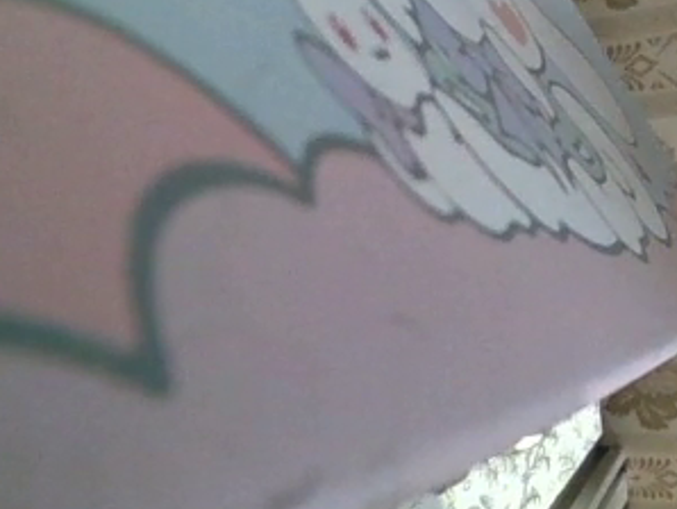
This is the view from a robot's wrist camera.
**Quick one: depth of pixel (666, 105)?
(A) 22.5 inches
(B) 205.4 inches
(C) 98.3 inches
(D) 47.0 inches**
A

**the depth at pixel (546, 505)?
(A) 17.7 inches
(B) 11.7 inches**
A

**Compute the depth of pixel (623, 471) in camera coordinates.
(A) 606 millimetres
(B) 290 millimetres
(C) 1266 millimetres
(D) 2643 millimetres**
A

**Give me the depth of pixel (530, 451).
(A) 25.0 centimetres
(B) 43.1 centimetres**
B

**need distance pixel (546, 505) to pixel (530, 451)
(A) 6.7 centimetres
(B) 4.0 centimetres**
B

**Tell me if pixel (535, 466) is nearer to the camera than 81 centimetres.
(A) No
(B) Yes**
B

